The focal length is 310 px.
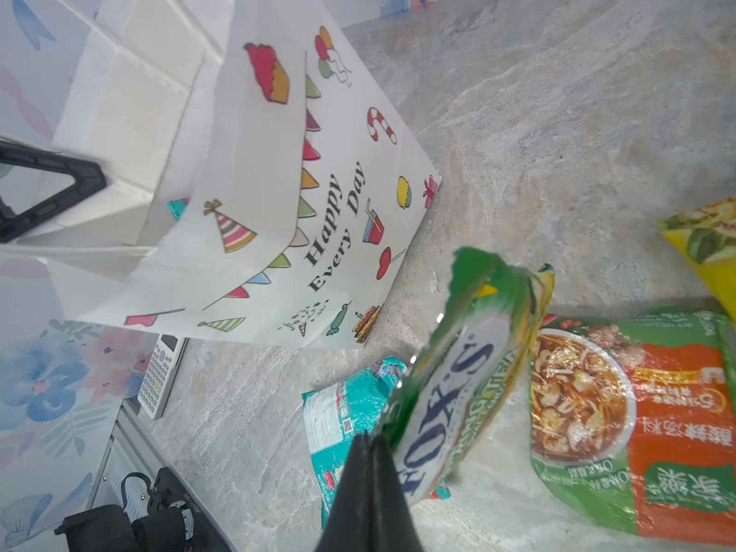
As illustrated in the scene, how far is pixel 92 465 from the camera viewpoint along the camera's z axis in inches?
24.83

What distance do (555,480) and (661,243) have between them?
0.193 m

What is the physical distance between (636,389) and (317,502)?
331 millimetres

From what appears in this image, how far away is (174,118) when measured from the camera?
0.228 m

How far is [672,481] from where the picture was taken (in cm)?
20.5

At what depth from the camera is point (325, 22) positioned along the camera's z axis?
0.172m

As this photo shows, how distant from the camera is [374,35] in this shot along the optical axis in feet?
1.529

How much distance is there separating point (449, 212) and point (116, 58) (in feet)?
0.969

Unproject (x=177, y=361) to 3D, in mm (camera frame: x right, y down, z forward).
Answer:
(-340, 143, 556)

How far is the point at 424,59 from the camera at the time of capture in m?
0.405

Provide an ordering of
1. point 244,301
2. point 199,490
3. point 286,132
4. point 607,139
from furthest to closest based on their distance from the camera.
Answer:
point 199,490 > point 607,139 > point 244,301 > point 286,132

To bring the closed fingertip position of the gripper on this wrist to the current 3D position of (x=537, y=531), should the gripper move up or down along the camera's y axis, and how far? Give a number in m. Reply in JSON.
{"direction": "down", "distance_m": 0.141}

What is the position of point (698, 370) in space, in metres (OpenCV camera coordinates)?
(0.218, 0.058, 0.201)

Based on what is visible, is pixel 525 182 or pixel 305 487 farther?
pixel 305 487

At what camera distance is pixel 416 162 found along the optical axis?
0.946 feet

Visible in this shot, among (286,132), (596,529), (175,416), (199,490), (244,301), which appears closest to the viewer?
(286,132)

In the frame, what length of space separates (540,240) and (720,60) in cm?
18.0

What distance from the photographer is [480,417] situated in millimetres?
107

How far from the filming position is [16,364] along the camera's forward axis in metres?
0.508

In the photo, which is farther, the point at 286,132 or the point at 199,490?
the point at 199,490

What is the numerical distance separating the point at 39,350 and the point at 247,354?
37.6 centimetres

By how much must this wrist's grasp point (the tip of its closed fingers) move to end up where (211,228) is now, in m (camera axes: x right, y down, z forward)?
(-0.062, -0.068, 0.030)

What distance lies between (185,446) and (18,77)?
1.884ft

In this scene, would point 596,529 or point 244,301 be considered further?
point 596,529

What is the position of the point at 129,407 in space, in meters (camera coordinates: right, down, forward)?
(-0.481, 0.248, 0.628)

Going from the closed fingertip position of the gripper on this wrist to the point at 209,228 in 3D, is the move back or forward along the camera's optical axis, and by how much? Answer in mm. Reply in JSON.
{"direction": "forward", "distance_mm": 30}

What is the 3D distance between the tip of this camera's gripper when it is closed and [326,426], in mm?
255
